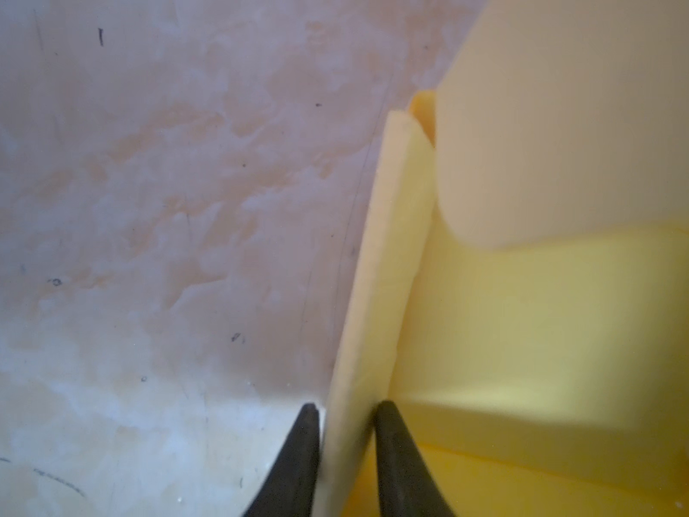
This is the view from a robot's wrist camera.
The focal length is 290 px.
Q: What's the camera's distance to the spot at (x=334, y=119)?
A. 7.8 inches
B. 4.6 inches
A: B
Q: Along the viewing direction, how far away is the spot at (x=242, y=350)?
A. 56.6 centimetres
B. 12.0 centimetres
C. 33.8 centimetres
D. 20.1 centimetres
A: B
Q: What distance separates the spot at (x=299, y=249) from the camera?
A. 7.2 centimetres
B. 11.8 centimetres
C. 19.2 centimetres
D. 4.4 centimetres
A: B
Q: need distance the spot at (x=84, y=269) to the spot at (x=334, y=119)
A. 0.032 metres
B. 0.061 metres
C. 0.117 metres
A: C
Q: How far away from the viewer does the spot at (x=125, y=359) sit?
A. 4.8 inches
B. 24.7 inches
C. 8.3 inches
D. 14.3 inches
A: A
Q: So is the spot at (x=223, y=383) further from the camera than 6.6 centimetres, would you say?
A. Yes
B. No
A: A
